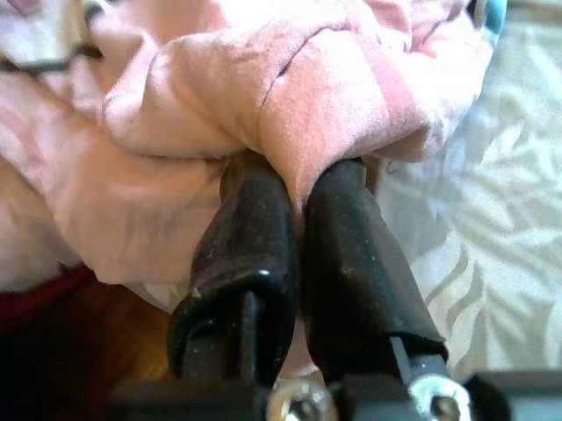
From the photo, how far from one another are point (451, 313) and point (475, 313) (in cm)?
1.4

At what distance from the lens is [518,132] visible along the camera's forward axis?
9.35 inches

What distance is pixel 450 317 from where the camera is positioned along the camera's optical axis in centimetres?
20.6

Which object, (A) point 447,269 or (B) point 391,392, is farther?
(A) point 447,269

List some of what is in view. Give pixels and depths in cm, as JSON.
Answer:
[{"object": "blanket", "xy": [290, 96], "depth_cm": 6.9}]

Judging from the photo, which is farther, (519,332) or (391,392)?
(519,332)

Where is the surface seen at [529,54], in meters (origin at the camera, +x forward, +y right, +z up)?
(0.252, 0.183, 0.112)

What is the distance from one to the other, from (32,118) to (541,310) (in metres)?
0.326

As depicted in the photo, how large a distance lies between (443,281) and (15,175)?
0.271 metres

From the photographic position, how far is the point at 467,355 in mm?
200

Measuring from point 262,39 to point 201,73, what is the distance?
0.057 ft

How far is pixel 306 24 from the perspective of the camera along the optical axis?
0.076 metres

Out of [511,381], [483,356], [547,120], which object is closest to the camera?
[511,381]

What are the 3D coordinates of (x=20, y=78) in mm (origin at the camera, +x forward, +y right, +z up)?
(217, -160, 81)

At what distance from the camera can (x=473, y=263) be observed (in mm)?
214

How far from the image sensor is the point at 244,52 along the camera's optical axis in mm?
76

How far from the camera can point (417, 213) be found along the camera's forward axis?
0.217 meters

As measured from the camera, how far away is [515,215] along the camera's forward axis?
0.727ft
